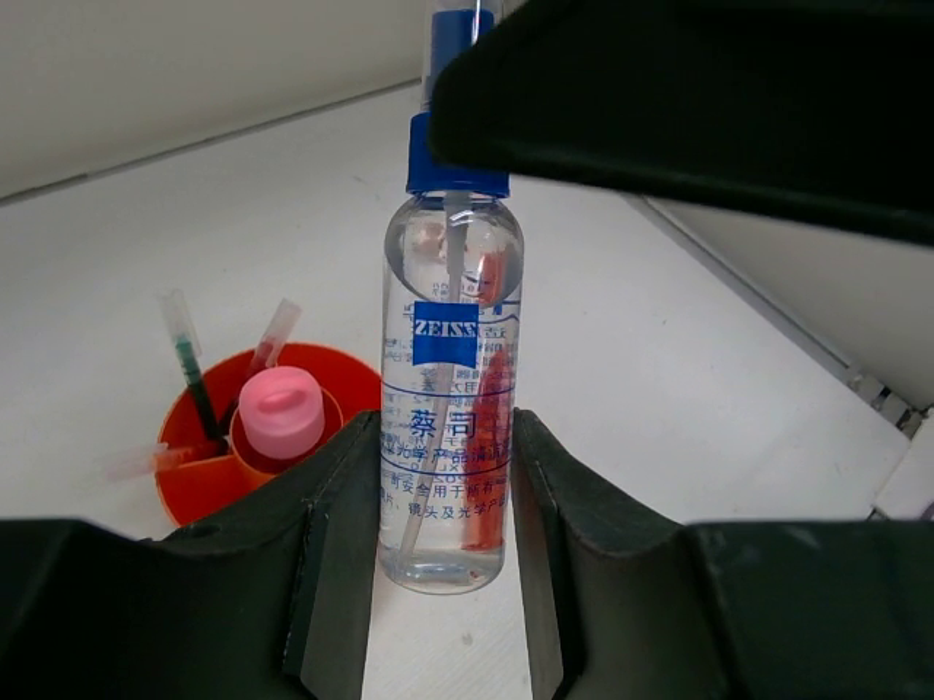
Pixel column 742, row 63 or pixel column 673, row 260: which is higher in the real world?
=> Pixel column 742, row 63 is higher.
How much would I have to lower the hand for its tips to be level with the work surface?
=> The tips are 29 cm up.
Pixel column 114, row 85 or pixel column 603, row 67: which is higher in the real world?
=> Pixel column 603, row 67 is higher.
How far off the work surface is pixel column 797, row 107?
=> Its height is 39 cm.
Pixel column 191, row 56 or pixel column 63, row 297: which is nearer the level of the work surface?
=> Pixel column 63, row 297 is lower.
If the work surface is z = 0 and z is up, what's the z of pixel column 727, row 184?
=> It's 38 cm up.
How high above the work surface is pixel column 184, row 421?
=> It's 8 cm up.
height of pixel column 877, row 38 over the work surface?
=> Its height is 39 cm.
